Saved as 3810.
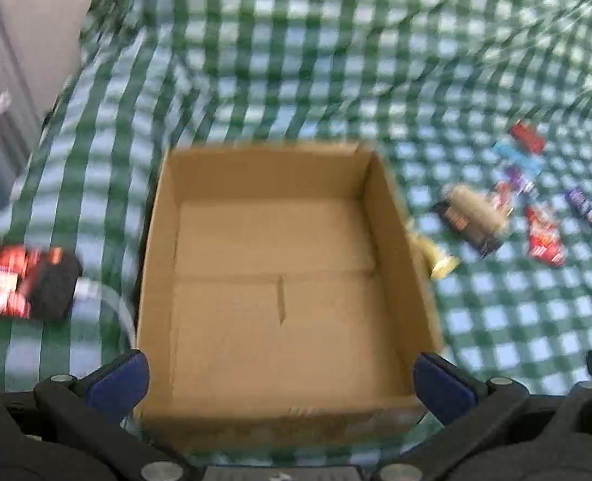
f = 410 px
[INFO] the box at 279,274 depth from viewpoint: 51.3 centimeters
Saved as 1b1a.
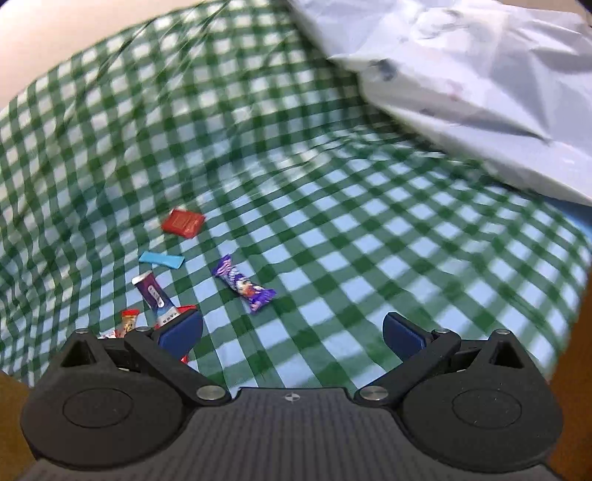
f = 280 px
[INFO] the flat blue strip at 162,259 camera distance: 43.6 centimeters
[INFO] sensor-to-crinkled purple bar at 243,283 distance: 34.3 centimeters
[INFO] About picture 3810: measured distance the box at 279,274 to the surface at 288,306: 4.6 centimeters
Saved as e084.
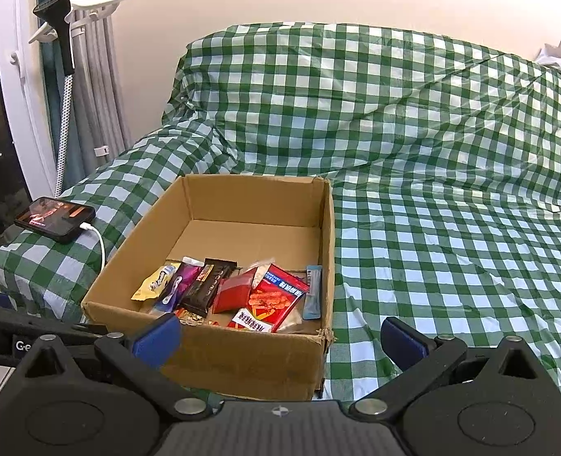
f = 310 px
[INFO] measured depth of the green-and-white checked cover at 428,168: 73.7 centimeters
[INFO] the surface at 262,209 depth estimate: 57.9 centimeters
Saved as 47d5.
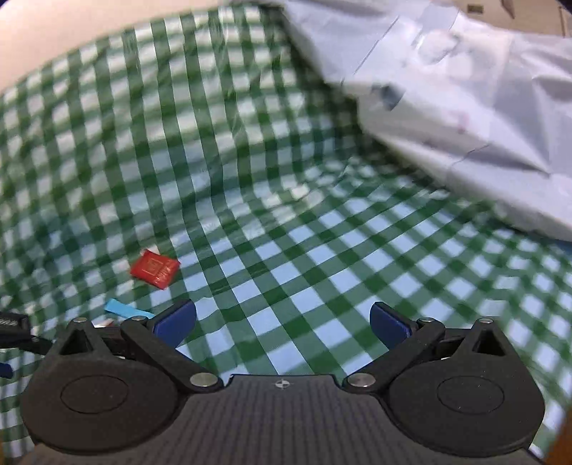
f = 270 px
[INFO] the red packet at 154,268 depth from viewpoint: 39.1 centimeters
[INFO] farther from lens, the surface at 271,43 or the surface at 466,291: the surface at 271,43
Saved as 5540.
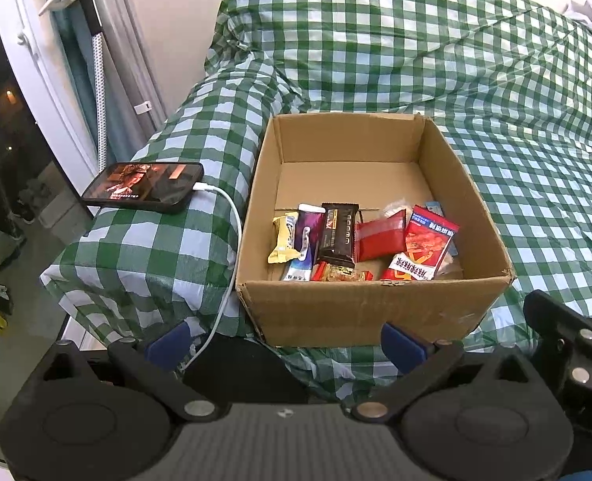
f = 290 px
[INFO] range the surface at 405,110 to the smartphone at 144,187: 64.3 centimeters
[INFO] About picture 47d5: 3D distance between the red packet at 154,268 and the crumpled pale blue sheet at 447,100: 62.9 centimeters
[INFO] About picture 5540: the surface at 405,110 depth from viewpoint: 66.5 centimeters
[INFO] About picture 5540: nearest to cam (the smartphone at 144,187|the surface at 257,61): the smartphone at 144,187
